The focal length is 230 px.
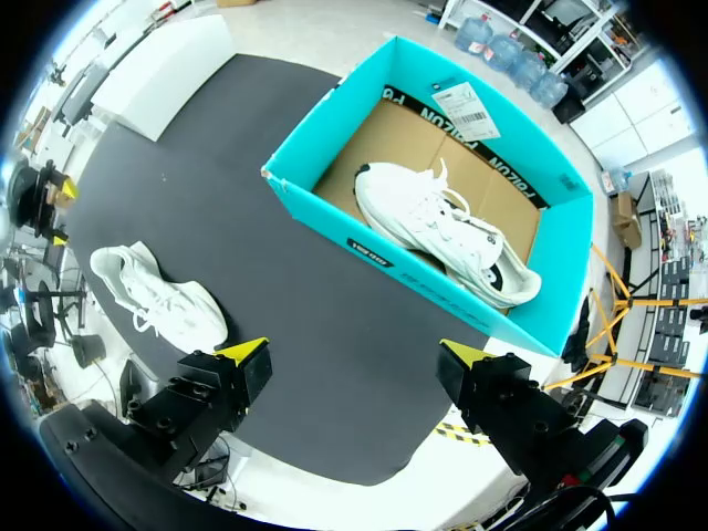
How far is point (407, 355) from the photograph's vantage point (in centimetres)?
33.7

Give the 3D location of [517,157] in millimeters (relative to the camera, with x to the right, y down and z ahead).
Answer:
(278, -175, 301)

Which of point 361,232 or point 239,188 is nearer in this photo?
point 361,232

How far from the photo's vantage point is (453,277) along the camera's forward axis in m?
0.303

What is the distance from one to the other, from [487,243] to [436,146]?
219 mm

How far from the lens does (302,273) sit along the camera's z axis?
0.336m

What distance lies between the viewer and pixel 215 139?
34.2 centimetres

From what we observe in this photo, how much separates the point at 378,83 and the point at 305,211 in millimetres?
242

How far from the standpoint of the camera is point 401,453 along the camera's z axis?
1.053 feet

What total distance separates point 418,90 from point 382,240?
296 millimetres

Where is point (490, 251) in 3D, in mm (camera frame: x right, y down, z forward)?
(154, -10, 234)

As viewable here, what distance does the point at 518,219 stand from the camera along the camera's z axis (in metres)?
0.363

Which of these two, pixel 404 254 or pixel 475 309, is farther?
pixel 475 309

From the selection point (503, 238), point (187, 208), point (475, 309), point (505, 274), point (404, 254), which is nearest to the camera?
point (404, 254)

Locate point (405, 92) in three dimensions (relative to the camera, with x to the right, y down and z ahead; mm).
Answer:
(87, -288, 320)

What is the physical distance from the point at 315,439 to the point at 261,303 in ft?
0.837

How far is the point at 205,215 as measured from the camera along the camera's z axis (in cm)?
33.0

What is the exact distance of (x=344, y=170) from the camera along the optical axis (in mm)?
347

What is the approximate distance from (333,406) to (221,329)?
0.209 meters

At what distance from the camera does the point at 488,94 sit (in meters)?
0.231

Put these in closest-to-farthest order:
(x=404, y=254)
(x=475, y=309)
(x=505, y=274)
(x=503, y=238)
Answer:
(x=404, y=254), (x=475, y=309), (x=503, y=238), (x=505, y=274)

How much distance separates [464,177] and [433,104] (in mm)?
139

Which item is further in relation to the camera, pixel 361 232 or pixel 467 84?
pixel 467 84
